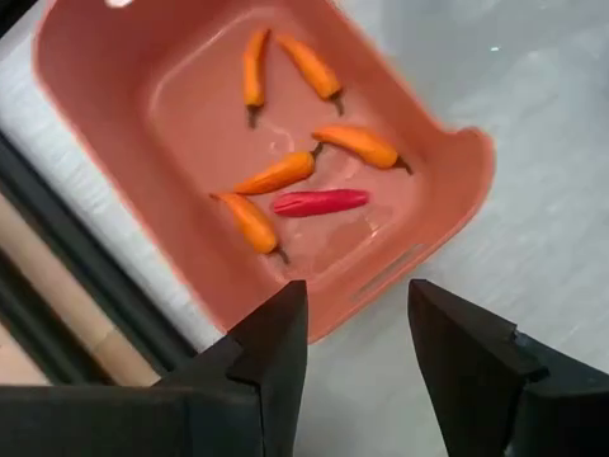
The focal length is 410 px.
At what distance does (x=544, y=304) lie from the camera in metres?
0.239

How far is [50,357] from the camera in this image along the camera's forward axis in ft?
0.860

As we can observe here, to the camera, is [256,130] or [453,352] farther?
[256,130]

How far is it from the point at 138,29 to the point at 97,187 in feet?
0.342

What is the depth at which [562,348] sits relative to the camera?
0.236 metres

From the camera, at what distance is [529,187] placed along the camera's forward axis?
24.4 centimetres

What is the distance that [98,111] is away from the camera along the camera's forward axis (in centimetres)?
22.6

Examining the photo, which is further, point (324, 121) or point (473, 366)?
point (324, 121)

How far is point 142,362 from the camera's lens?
266mm

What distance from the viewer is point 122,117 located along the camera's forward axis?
0.246m

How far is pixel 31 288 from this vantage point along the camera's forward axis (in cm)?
27.8

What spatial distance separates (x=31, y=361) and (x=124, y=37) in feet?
0.709

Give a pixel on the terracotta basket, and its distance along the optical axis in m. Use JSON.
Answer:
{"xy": [442, 191], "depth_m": 0.222}

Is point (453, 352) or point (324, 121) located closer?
point (453, 352)

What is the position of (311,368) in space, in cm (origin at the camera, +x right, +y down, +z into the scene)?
(0.4, 8.7, 25.4)

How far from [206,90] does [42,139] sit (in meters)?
0.120

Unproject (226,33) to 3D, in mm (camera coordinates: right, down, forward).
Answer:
(-51, -127, 271)

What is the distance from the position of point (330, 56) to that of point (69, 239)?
202mm
